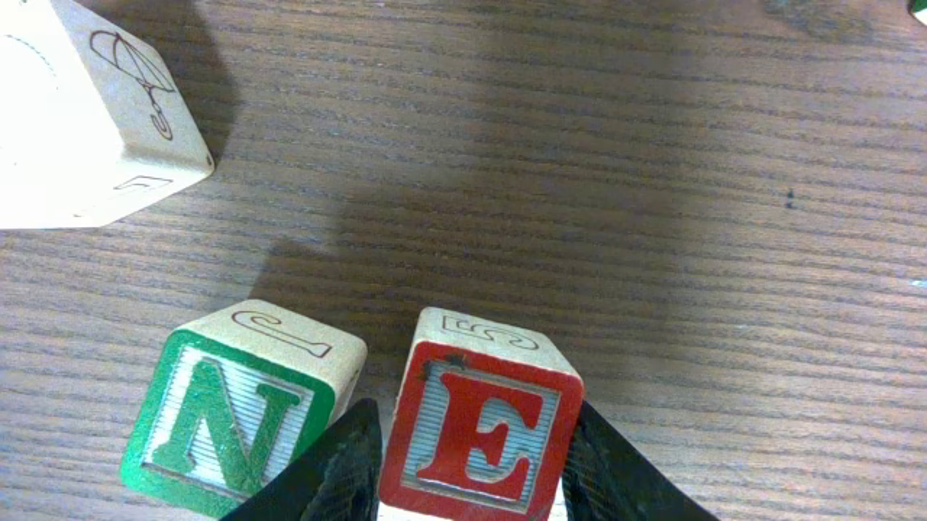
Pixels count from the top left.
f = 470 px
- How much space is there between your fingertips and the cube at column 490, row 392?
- Approximately 2.1 centimetres.
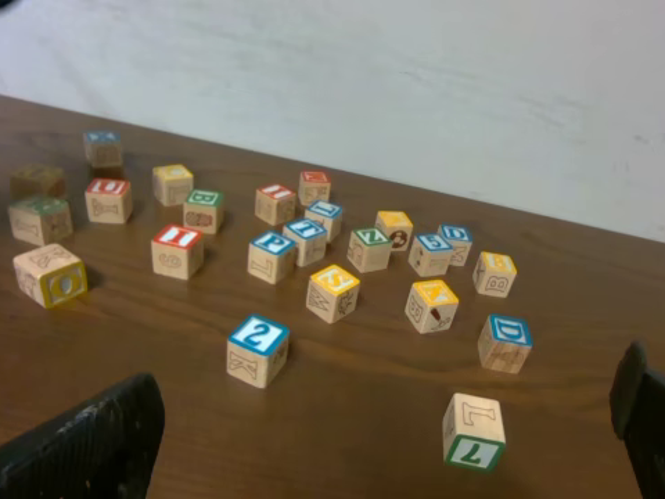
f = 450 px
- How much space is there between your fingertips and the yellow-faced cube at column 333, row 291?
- Approximately 25.1 centimetres.
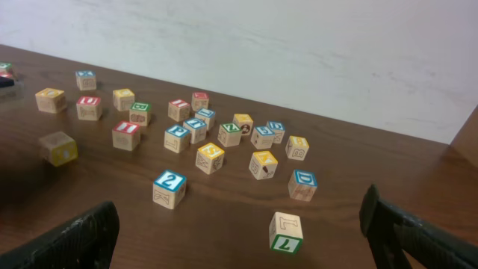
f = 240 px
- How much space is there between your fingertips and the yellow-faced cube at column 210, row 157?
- Approximately 25.1 centimetres.
